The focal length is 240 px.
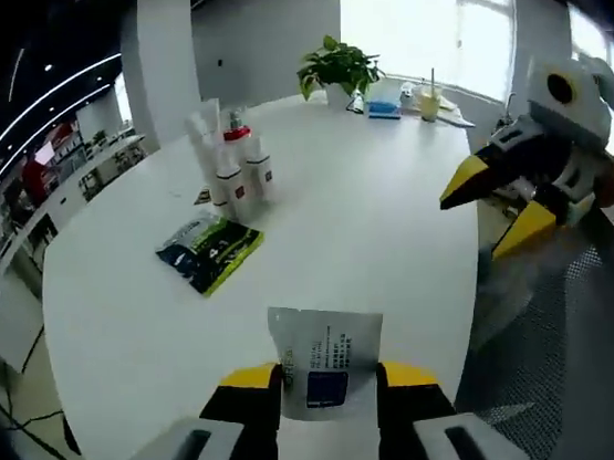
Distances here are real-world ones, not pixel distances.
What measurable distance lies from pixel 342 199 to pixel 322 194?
37mm

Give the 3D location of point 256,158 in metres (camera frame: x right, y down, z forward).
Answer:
(-0.073, -0.103, 0.320)

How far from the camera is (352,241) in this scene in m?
0.29

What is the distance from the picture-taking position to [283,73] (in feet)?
7.73

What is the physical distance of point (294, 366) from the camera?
9.4cm

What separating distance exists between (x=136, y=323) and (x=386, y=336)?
294 millimetres

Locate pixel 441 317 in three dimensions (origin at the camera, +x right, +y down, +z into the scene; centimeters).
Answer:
(13.8, 8.7, 19.7)

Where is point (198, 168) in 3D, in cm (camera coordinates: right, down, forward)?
(-28.5, -16.7, 55.5)

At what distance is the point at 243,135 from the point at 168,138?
261.7 centimetres

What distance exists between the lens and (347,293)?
23.5 centimetres

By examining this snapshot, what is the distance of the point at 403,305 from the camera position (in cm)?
21.5

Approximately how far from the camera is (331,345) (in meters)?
0.10

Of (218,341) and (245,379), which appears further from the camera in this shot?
(218,341)

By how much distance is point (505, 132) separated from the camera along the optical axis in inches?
5.02

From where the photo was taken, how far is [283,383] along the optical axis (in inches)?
3.71

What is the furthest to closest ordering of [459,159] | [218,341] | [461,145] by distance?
[461,145] → [459,159] → [218,341]

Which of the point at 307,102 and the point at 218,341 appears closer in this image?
the point at 218,341

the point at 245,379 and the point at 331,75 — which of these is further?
the point at 331,75

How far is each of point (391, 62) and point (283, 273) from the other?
251.3 centimetres

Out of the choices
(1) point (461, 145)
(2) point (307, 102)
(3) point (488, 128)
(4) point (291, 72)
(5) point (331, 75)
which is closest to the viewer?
(1) point (461, 145)

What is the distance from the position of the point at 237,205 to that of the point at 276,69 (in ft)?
9.23

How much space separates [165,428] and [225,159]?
12.73 inches

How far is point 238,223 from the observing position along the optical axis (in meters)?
0.34
